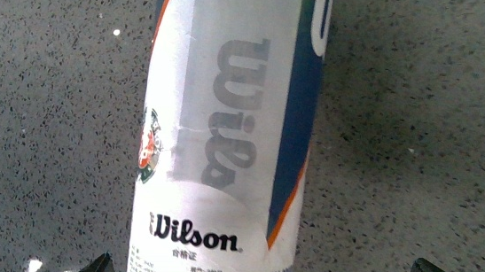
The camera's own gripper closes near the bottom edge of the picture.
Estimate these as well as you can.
What's the horizontal offset of the tennis can at (225, 147) from the tool tip in this view? (Unit: inches) Just the number. Positive means left.
+0.3
Is the gripper going to be short of the tennis can at (225, 147) even after moving 0.7 inches in the direction it points?
Yep.
For the gripper to line up with the tennis can at (225, 147), what vertical move in the gripper's own frame is needed? (Unit: inches) Just the number. Count up as positive.
+0.8
